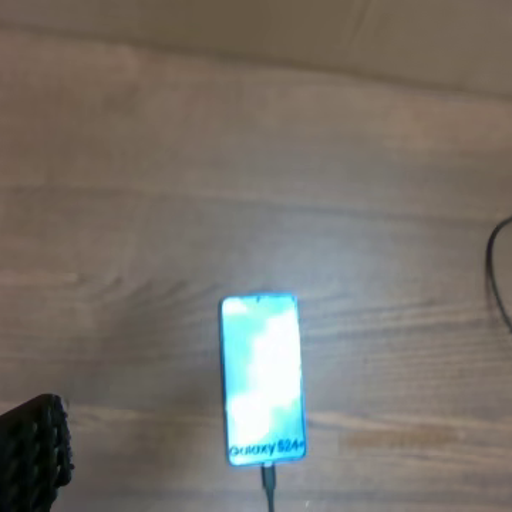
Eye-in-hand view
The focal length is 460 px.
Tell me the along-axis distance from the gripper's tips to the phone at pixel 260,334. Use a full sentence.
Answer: The remaining forward travel before the fingers are even with the phone at pixel 260,334 is 30.5 centimetres.
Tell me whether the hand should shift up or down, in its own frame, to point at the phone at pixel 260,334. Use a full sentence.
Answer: In the gripper's own frame, pointing straight at the phone at pixel 260,334 requires the gripper to move down.
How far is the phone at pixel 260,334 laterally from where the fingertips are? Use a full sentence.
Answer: Seen from the wrist camera, the phone at pixel 260,334 is offset from the fingertips by 3.2 centimetres left.
